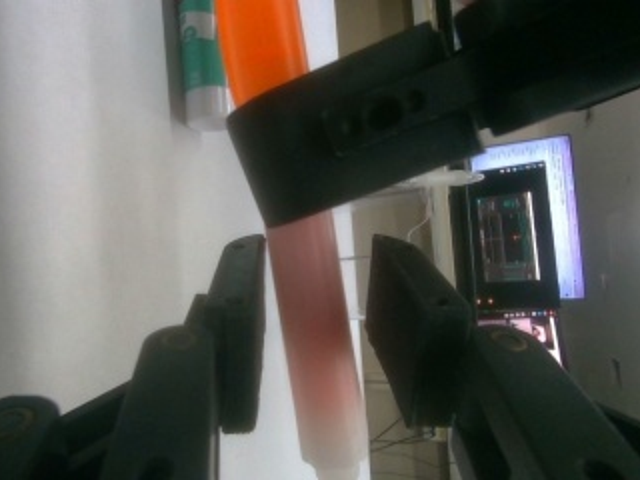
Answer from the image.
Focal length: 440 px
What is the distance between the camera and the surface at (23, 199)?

It's about 12.0 cm away.

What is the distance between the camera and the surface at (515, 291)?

It's about 180.1 cm away.

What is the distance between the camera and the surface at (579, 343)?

It's about 300.1 cm away.

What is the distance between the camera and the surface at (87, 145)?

It's about 14.5 cm away.

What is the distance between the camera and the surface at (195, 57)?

It's about 19.4 cm away.

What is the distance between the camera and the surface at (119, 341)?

It's about 15.3 cm away.

